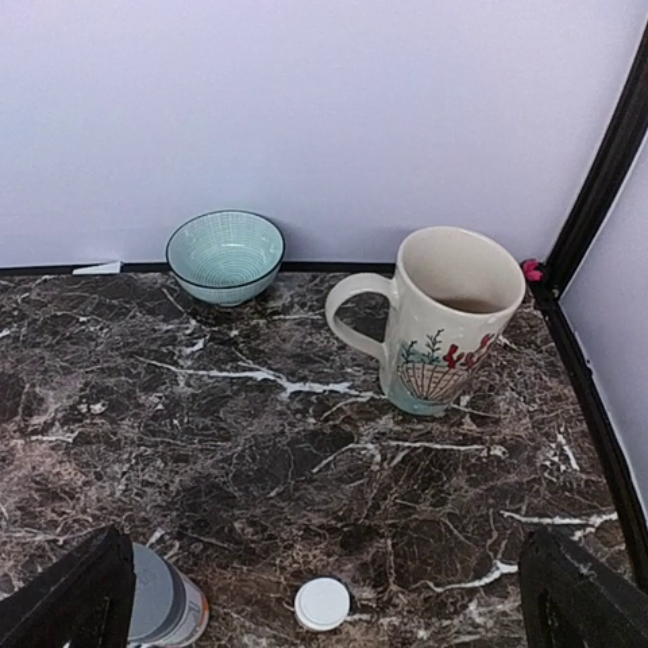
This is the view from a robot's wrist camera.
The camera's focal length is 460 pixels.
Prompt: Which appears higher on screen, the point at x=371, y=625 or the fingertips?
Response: the fingertips

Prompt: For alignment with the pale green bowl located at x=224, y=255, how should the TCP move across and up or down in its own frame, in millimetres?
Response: 102 millimetres left and 45 millimetres down

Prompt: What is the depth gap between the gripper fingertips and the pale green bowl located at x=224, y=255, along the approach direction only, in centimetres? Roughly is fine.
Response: about 38 centimetres

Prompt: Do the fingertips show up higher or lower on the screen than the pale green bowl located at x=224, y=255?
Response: lower

